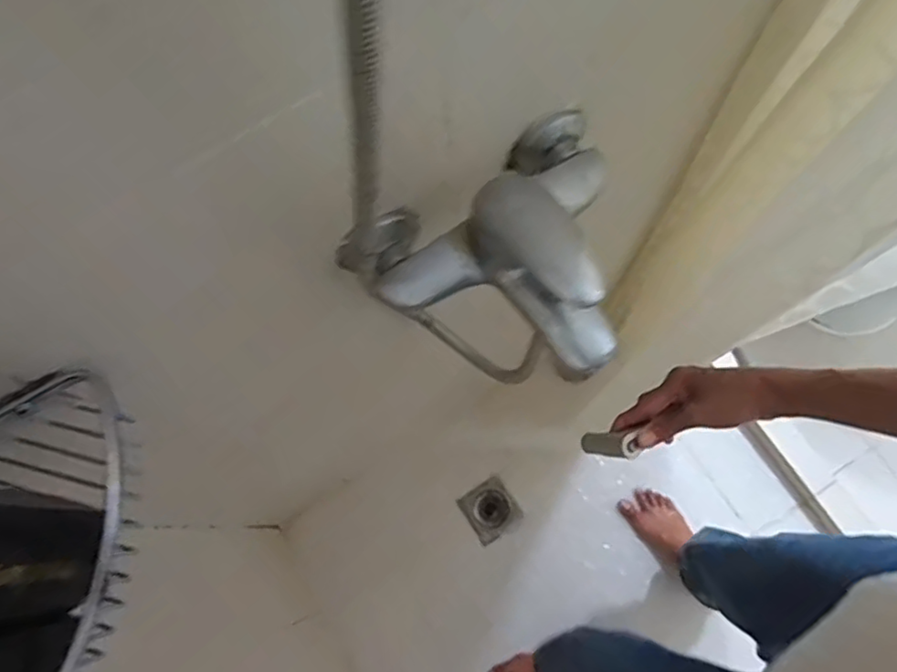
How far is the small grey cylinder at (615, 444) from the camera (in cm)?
56.1
